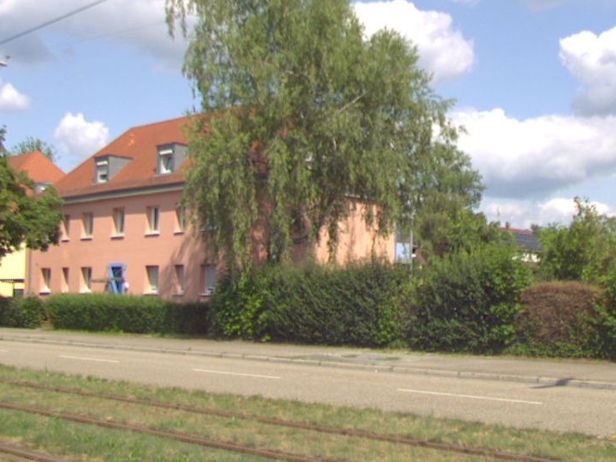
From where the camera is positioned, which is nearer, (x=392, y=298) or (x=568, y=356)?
(x=568, y=356)

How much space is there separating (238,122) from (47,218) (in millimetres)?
17620

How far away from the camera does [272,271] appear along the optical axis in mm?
32375

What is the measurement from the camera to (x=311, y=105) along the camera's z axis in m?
27.5

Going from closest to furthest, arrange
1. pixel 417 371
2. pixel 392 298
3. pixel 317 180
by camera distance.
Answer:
pixel 417 371 → pixel 392 298 → pixel 317 180

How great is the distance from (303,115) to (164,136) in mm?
22550

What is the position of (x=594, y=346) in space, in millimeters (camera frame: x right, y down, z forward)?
(7213, 2822, 21005)

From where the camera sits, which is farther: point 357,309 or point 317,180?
point 317,180

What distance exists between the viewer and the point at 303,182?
93.6 feet

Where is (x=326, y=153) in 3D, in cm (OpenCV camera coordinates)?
(68, -254, 2961)

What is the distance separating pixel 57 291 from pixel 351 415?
3864cm

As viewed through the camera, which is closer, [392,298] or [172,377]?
[172,377]

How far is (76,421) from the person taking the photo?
11582 mm

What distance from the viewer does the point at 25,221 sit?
43.1m

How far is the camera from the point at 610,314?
20737 mm

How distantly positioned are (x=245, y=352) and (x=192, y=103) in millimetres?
8961

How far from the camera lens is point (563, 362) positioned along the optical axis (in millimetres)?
21438

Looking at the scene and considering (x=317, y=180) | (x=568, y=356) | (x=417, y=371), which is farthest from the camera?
(x=317, y=180)

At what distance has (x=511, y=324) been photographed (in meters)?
22.7

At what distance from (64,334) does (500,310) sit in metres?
23.5

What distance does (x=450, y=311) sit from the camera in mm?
24008

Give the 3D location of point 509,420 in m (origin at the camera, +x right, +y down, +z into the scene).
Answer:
(2.99, 2.73, 12.44)

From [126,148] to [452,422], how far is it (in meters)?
42.9
